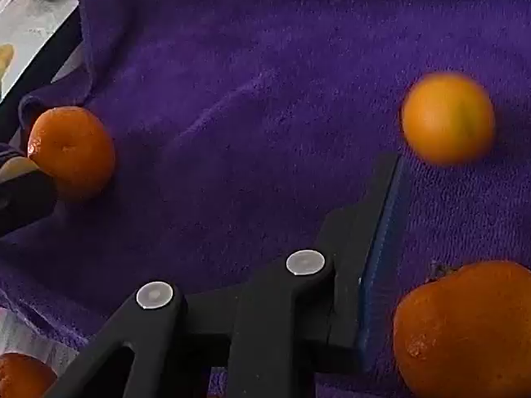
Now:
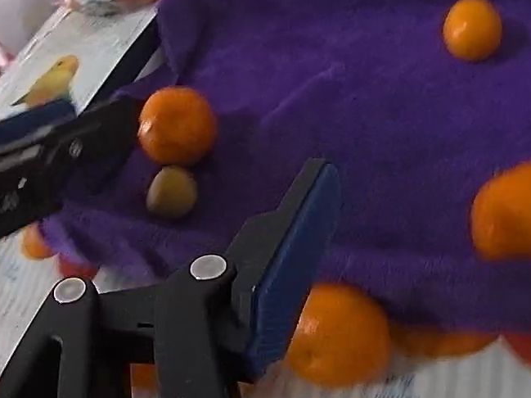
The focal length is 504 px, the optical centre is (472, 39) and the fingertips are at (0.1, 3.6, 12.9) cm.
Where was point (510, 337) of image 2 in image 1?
out of view
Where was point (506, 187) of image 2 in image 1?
[449, 292]
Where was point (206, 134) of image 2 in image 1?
[98, 164]
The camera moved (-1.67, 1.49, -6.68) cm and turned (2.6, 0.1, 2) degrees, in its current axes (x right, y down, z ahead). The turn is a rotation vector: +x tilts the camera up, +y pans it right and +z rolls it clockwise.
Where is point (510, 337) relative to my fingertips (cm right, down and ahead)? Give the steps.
In image 1: out of view, so can't triangulate
Estimated depth: about 16.3 cm
Right of the camera: about 1.4 cm
Down from the camera: about 11.0 cm
Offset = (right, down, depth) - fingertips = (1.4, 11.0, 16.3) - (0.1, 3.6, 12.9) = (1.3, 7.4, 3.4) cm
Would closing now pinch that exact spot? no
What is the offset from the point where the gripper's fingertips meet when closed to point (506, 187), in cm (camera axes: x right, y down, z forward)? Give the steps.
In image 1: (449, 292)
Lens distortion: too large to triangulate
Estimated depth: about 17.2 cm
Right of the camera: about 1.2 cm
Down from the camera: about 5.2 cm
Offset = (right, down, depth) - fingertips = (1.2, 5.2, 17.2) - (0.1, 3.6, 12.9) = (1.1, 1.6, 4.3) cm
Would closing now pinch that exact spot? no
